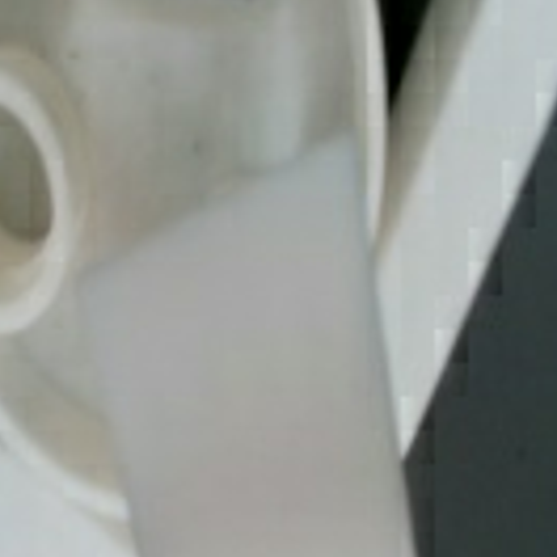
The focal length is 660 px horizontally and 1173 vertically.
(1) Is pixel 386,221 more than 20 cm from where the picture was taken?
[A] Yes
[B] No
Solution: [B] No
